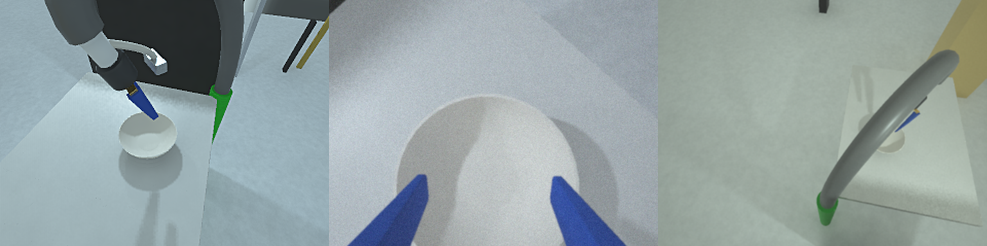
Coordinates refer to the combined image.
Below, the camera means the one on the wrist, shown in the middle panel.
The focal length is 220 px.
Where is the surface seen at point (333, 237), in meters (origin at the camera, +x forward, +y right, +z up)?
(0.250, -0.188, -0.135)

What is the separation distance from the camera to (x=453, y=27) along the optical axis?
0.293 metres

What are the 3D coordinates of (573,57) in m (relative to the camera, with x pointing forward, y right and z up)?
(0.289, 0.104, 0.084)

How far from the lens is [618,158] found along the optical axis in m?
0.270

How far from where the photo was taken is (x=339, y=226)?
0.825 feet

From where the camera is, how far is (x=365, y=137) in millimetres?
268

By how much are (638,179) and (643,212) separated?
40 millimetres

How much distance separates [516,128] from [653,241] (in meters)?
0.212

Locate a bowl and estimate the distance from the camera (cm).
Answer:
[487, 186], 25.8 cm

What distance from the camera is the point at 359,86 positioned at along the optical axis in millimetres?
278

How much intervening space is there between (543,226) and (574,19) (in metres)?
1.320

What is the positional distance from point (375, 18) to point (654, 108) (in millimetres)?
1372

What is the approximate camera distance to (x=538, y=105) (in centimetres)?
27.9

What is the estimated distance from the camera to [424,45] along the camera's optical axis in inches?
11.35

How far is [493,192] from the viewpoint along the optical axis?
0.257 meters
